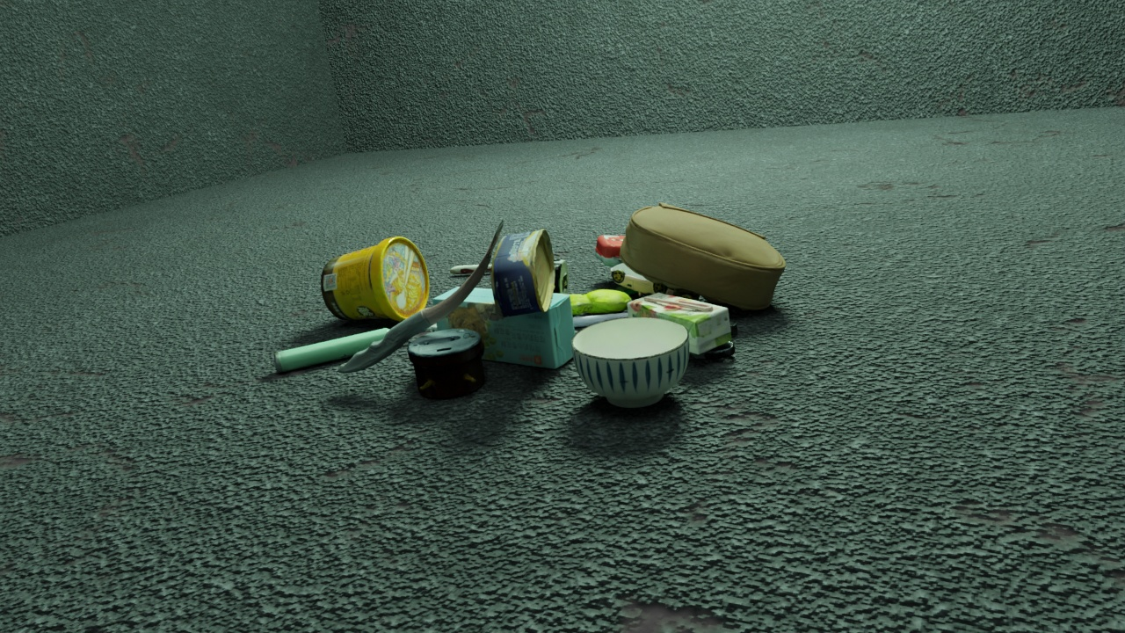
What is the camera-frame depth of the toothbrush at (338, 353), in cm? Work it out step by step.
Edge pixels: (274, 358), (387, 332)
Physical size parallel to the image plane ≈ 14.9 cm
Size in pixels = √((387 - 274)² + (358 - 332)²) = 116 px
Focal length ≈ 810 px
Distance = focal length × physical size / size in pixels = 810 × 14.9 / 116 = 104.0 cm
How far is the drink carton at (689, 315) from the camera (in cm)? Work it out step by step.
Edge pixels: (628, 313), (731, 335)
Physical size parallel to the image plane ≈ 11.9 cm
Size in pixels = √((731 - 628)² + (335 - 313)²) = 105 px
Distance = focal length × physical size / size in pixels = 810 × 11.9 / 105 = 91.8 cm
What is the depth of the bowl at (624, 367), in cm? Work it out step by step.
Edge pixels: (573, 360), (688, 360)
Physical size parallel to the image plane ≈ 11.4 cm
Size in pixels = 688 - 573 = 115 px
Distance = focal length × physical size / size in pixels = 810 × 11.4 / 115 = 80.3 cm
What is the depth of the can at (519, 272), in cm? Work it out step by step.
Edge pixels: (523, 232), (523, 314)
Physical size parallel to the image plane ≈ 9.0 cm
Size in pixels = 314 - 232 = 82 px
Distance = focal length × physical size / size in pixels = 810 × 9.0 / 82 = 88.9 cm
